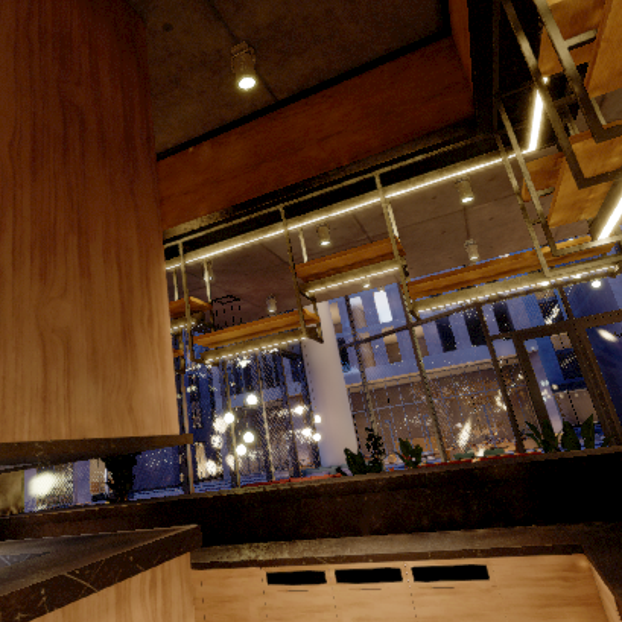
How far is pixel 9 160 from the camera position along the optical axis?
1855 mm

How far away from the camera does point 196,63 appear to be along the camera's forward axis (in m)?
3.83

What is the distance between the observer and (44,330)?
185cm

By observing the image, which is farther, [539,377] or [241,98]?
[539,377]

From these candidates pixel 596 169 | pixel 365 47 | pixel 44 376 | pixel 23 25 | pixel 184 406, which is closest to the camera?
pixel 44 376

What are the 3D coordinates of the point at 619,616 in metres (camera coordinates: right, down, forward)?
(1.30, 1.31, 2.40)

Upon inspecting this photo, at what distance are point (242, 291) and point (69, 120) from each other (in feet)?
24.5

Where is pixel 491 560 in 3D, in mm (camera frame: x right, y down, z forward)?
(1027, 1449, 3132)

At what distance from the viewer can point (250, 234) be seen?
15.4 feet

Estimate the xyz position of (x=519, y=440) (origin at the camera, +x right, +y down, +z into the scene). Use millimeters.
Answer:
(5136, 3212, 13440)

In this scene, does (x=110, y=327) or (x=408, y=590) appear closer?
(x=110, y=327)

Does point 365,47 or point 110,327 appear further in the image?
point 365,47

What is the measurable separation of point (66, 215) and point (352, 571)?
283cm

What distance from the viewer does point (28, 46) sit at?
2.10 metres

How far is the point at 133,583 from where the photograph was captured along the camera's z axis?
204cm

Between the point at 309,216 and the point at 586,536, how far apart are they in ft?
9.96

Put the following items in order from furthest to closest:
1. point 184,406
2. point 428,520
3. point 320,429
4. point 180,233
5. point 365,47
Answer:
point 320,429, point 184,406, point 180,233, point 365,47, point 428,520

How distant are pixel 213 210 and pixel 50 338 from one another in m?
2.90

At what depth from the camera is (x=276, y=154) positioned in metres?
4.46

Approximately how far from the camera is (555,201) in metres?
2.81

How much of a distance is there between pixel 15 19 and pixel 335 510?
153 inches

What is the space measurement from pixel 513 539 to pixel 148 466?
46.7 m

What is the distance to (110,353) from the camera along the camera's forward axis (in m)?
2.20
